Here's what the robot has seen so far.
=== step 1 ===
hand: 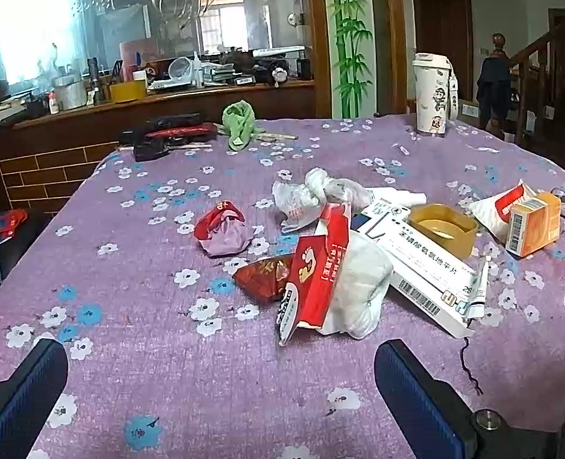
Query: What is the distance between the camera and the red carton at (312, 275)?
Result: ~21.3 cm
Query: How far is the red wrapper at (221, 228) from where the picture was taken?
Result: ~34.0 cm
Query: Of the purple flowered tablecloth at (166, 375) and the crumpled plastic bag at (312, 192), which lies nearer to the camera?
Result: The purple flowered tablecloth
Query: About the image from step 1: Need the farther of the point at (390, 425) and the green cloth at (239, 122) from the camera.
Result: The green cloth at (239, 122)
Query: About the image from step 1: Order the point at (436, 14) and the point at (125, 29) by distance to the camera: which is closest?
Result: The point at (125, 29)
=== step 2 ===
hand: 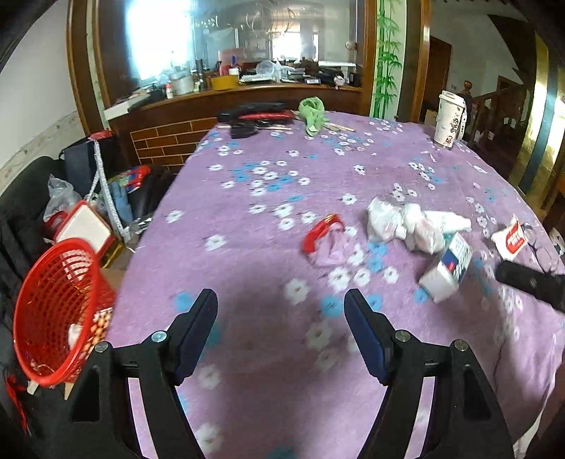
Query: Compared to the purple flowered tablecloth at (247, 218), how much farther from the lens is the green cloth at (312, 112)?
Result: ~23.6 cm
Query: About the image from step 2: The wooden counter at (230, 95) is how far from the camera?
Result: ~68.2 cm
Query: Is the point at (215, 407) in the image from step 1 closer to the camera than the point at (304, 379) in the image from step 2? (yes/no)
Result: No
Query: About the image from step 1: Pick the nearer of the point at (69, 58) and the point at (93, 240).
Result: The point at (93, 240)
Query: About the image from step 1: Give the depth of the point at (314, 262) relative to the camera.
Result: ~21.6 cm
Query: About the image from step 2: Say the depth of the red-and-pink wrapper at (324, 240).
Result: ~21.5 cm
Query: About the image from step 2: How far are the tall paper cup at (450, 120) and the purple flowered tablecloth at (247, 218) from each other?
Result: ~65.9 cm
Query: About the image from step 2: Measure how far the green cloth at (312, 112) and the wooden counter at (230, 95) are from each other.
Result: ~38.2 cm
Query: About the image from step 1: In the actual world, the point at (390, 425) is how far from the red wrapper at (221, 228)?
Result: ~23.2 cm
